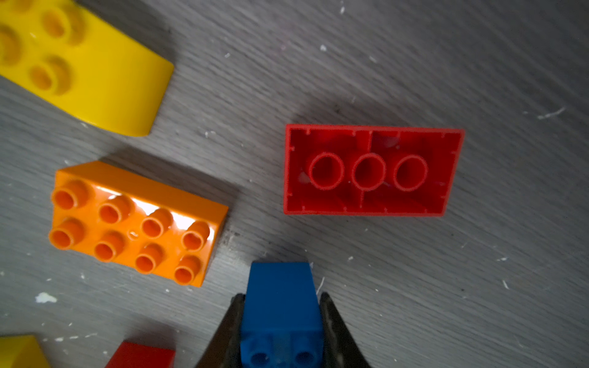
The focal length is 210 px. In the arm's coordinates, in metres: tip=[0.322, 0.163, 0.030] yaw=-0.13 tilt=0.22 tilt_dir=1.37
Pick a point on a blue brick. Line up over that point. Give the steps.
Blue brick: at (280, 318)
Spot straight below the gripper: (285, 303)
Gap right in the picture ~ -0.002 m
Gap up in the picture ~ 0.006 m (as if seen from straight overhead; perspective puts the point's pixel below the landing spot)
Picture right, in the arm's axes = (cos(yaw), sin(yaw)) = (cos(-0.13), sin(-0.13)) = (0.992, -0.130)
Picture up, in the arm's axes = (-sin(yaw), cos(yaw)) = (0.130, 0.992)
Move = gap right * picture right + gap up * picture up = -0.002 * (0.992, -0.130) + 0.006 * (0.130, 0.992) = (-0.001, 0.006) m
New position = tip + move = (0.322, 0.163) + (-0.001, 0.006) = (0.321, 0.169) m
Length of the move = sqrt((-0.001)**2 + 0.006**2) = 0.006 m
Lined up before moving (within 0.02 m)? 0.006 < 0.02, so yes
